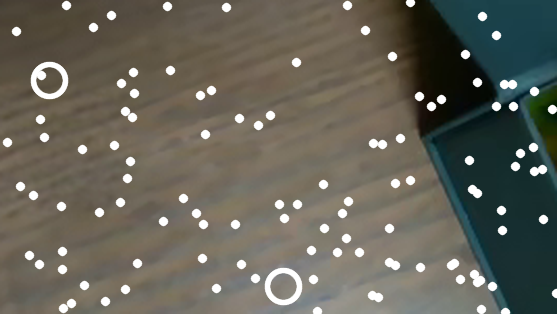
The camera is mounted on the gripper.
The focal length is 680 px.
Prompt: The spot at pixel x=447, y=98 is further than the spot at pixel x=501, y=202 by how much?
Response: by 0.045 m

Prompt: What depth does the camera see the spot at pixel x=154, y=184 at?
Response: Somewhere near 0.250 m.

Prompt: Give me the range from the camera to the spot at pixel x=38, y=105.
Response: The camera is 0.250 m from the spot at pixel x=38, y=105.

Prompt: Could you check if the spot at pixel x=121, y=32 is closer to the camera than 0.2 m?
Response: no

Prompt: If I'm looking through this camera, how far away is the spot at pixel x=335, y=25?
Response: 0.262 m, roughly.

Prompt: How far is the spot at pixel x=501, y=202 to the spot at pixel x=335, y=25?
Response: They're about 0.094 m apart.

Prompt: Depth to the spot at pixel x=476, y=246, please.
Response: Somewhere near 0.254 m.

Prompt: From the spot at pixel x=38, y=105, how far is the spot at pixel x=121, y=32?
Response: Just about 0.038 m.

